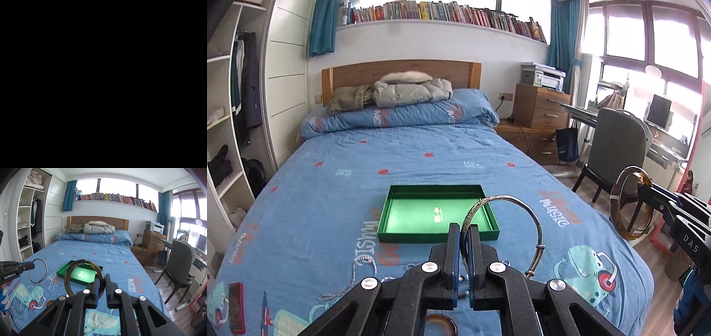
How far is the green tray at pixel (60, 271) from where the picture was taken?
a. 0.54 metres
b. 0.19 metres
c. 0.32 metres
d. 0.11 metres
a
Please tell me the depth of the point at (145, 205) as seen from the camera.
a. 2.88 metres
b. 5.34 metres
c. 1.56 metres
c
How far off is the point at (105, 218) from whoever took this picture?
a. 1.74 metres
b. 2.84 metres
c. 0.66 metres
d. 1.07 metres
a
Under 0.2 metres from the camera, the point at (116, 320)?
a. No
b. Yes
a
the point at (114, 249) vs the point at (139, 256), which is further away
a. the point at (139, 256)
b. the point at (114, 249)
a
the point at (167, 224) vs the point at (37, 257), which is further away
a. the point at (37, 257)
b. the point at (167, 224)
b
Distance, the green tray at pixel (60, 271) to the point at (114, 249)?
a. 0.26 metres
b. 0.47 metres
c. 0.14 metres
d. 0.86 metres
d
